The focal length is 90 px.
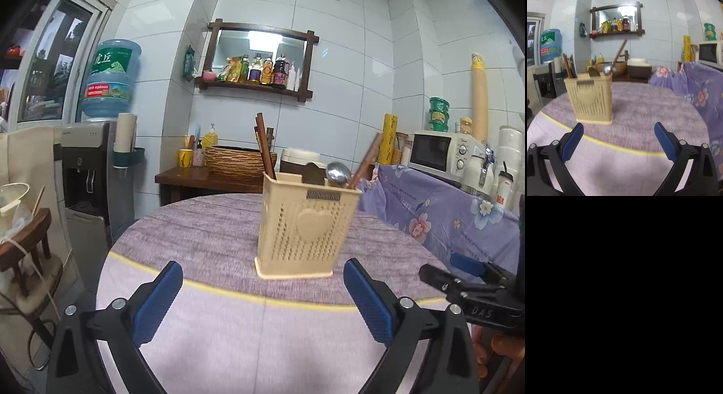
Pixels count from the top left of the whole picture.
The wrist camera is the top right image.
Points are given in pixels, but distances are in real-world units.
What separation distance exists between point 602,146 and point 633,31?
123.9 cm

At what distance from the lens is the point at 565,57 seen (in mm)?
239

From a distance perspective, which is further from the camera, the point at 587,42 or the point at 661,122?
the point at 587,42

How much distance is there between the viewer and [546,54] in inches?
25.82

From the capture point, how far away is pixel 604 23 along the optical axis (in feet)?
3.083

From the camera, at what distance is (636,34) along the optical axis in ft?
3.398

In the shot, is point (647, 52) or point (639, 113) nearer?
point (639, 113)

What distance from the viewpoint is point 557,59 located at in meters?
0.688

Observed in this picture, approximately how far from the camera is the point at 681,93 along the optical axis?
0.784 m

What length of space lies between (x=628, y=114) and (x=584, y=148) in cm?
20.0

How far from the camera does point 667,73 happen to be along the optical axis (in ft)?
2.492

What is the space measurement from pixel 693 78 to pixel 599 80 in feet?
3.020

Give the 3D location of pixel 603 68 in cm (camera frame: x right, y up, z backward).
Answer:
(-6.9, 9.4, -28.1)

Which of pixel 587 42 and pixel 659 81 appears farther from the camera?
pixel 587 42

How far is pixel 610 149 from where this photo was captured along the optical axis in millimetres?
207

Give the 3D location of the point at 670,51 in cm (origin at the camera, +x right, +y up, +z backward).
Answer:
(64.8, 64.1, -107.3)

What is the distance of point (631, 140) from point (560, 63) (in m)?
0.960

